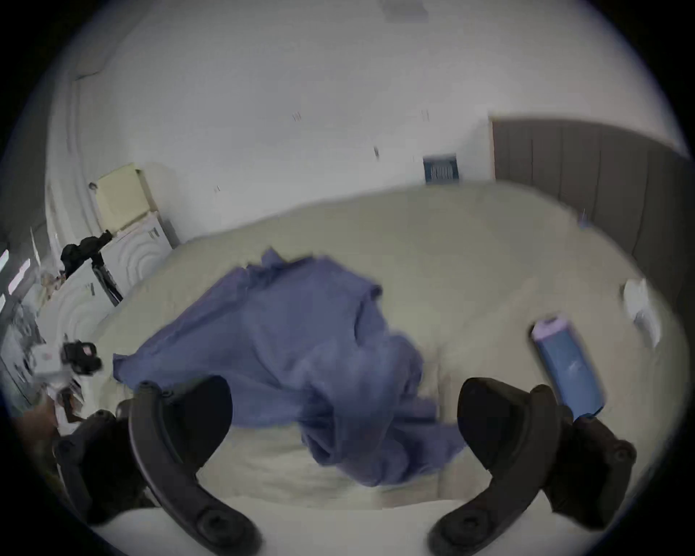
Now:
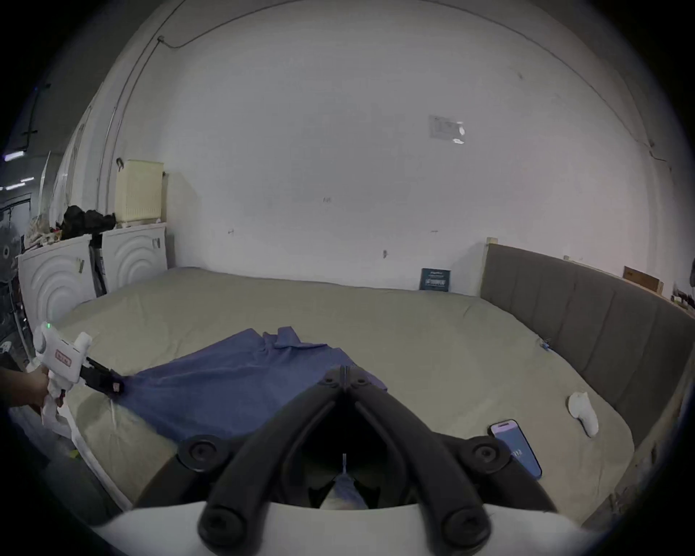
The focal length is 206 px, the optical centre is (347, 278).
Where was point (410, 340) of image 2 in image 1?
[414, 229]
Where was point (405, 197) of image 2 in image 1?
[380, 88]
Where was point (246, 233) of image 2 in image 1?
[230, 184]
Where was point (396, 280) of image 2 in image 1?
[397, 177]
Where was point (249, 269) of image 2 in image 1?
[245, 217]
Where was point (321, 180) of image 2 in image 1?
[284, 102]
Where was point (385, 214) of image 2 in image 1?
[364, 112]
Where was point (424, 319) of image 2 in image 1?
[430, 206]
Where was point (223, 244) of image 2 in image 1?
[214, 204]
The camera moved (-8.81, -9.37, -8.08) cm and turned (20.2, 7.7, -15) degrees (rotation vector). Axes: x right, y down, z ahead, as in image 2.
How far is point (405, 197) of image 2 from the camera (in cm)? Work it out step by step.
In image 1: (380, 88)
Lens distortion: too large to triangulate
Depth ≈ 105.4 cm
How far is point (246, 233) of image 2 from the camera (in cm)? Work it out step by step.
In image 1: (230, 184)
Lens distortion: too large to triangulate
Depth ≈ 118.9 cm
